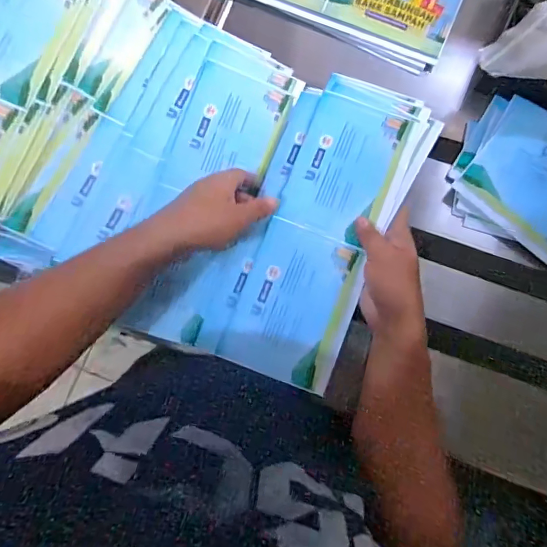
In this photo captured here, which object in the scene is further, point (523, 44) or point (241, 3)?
point (241, 3)

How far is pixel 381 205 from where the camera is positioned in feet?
1.54

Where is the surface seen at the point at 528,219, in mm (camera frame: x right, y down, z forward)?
(291, -62, 476)

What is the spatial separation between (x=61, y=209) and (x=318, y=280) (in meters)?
0.28

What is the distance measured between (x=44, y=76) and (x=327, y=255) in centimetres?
34.5

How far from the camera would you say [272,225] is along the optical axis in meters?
0.48

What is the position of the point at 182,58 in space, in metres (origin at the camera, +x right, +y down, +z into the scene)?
(-0.104, -0.252, 0.510)

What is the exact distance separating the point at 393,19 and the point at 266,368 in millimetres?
437

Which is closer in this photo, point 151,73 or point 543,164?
point 543,164

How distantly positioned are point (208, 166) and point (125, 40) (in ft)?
0.58

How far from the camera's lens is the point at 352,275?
0.47 m

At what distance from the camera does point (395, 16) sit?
50.9 cm

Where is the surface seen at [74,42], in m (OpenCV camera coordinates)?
(-0.210, -0.248, 0.480)

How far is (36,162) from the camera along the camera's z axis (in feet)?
1.61

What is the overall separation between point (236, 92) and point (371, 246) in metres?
0.24

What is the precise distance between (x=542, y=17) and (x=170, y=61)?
1.354 feet

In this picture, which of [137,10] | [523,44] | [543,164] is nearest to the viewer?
[523,44]

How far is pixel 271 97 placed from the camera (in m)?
0.52

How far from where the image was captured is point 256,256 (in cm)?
48.5

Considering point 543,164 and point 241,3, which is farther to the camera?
point 241,3

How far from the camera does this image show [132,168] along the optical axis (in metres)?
0.51

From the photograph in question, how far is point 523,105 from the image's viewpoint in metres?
0.46

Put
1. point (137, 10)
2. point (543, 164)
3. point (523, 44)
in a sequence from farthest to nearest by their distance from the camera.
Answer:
point (137, 10) → point (543, 164) → point (523, 44)
